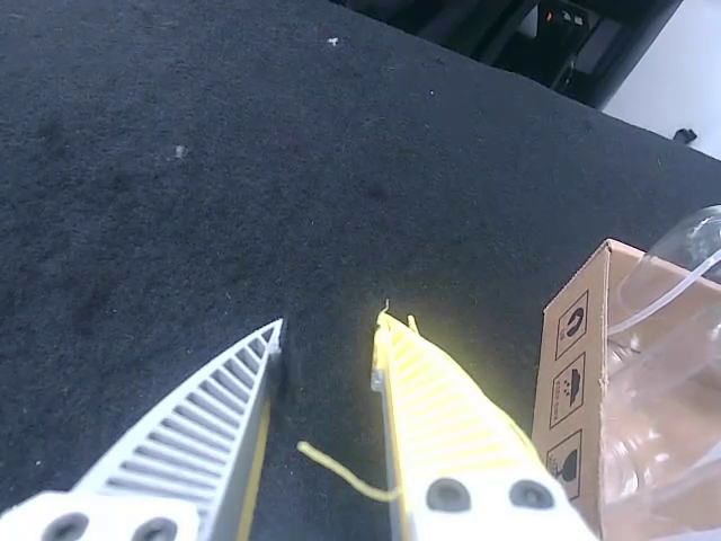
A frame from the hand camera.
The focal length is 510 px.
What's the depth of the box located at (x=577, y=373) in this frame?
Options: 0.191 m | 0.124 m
0.191 m
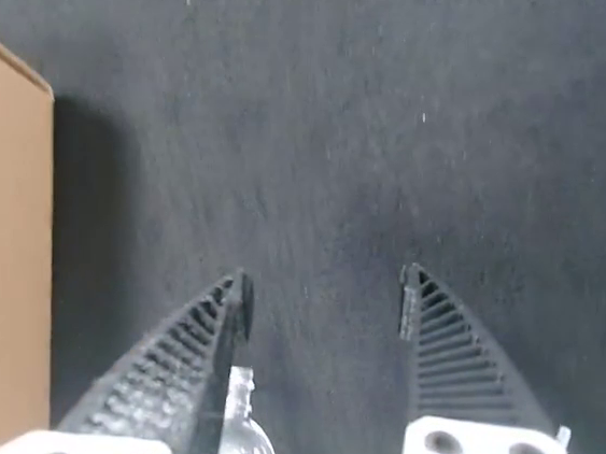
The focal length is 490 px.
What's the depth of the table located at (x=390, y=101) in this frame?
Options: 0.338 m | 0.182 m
0.182 m
